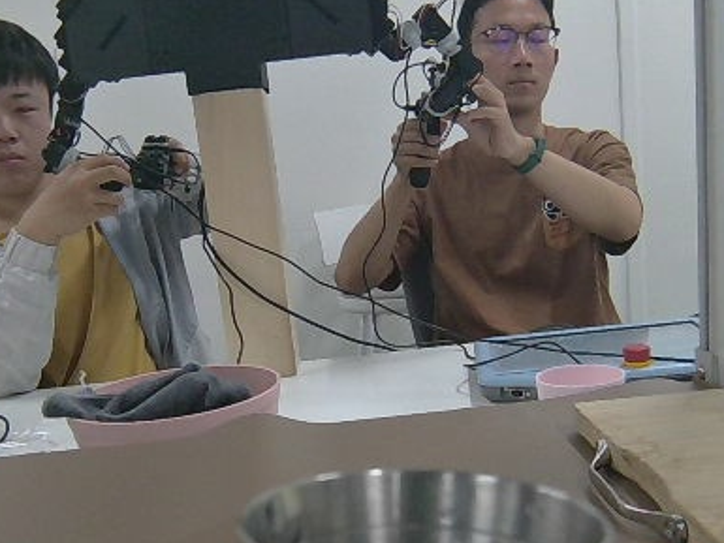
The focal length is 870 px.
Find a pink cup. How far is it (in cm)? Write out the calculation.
Location: (568, 372)
Opposite edges: (537, 384), (625, 372)
Span in pixels = sqrt((625 - 537)^2 + (384 - 372)^2) = 89 px
Real span ≈ 7.5 cm
Distance = focal length * real span / span in pixels = 870 * 7.5 / 89 = 73.3 cm
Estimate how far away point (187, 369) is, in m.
0.821
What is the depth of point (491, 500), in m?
0.241
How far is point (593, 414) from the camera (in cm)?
52.7
